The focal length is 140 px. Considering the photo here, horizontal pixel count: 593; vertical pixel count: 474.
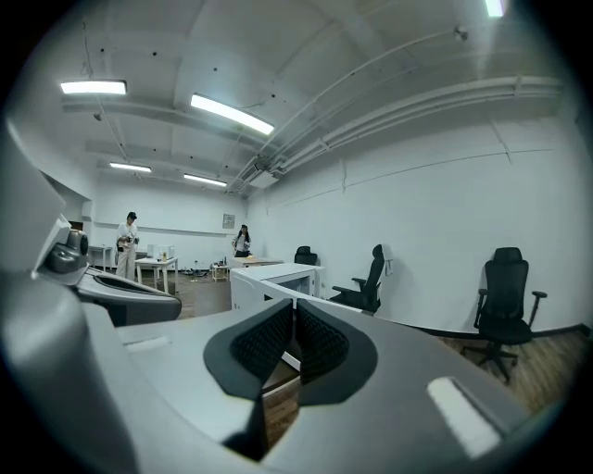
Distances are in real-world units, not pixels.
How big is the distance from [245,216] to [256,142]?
123.73 inches

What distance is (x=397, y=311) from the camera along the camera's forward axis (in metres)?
1.506

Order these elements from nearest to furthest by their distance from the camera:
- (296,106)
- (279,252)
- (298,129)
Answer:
(296,106) → (298,129) → (279,252)

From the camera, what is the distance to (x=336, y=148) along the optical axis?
96.10 inches

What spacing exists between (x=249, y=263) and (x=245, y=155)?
8.914 ft

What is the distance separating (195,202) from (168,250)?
2.715 metres

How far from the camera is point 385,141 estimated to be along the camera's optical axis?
5.718 ft

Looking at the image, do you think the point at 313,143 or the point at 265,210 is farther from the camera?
the point at 265,210

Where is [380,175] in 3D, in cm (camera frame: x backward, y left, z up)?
(-183.1, -122.0, 84.3)

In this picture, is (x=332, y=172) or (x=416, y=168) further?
(x=332, y=172)

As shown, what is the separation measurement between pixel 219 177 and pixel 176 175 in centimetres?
146.6

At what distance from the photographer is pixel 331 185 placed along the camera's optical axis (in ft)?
8.208

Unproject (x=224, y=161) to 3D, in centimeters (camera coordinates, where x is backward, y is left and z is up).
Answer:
(-334.9, 200.0, 193.0)

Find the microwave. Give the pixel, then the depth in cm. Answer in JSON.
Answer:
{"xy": [268, 276], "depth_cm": 56.1}

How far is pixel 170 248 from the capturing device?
6.929 feet

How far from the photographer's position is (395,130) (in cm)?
161.8

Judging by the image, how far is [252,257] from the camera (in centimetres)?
354.6

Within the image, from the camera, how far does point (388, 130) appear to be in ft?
5.561
